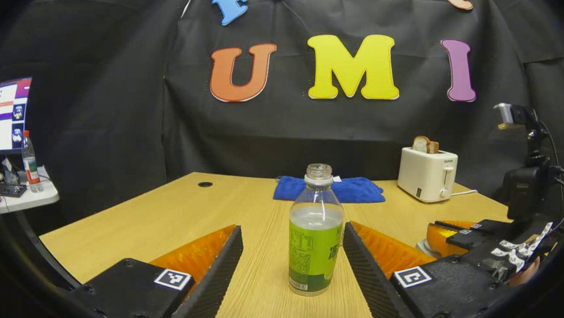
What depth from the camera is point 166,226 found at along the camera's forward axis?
37.0 centimetres

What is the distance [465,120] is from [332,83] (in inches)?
22.28

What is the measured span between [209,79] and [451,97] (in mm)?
970

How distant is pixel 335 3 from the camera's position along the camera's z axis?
575 mm

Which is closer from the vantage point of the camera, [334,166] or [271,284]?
[271,284]

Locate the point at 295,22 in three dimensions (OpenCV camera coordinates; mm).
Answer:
(48, -591, 633)

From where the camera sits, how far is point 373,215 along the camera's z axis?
44.3 cm

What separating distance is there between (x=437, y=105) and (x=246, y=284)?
0.818 metres

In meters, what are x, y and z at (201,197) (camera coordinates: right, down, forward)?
(-0.233, 0.128, 0.559)

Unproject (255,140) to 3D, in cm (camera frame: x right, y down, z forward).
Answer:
(-9.6, -7.7, 74.6)

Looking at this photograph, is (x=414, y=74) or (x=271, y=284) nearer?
(x=271, y=284)

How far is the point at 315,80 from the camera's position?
2.156 ft

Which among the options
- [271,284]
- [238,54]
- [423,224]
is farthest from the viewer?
[238,54]

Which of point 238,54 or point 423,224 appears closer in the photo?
point 423,224

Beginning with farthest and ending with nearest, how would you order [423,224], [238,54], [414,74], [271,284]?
[238,54] > [414,74] > [423,224] > [271,284]

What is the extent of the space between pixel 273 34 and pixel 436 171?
2.577ft

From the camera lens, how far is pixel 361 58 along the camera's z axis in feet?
1.968

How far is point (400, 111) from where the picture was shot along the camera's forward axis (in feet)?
1.997

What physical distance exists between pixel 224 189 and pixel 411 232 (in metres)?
0.540

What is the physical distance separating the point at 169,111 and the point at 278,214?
69.8cm

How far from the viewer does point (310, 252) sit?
0.589 feet

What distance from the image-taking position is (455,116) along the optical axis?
567 mm

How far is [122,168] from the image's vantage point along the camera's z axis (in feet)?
2.136
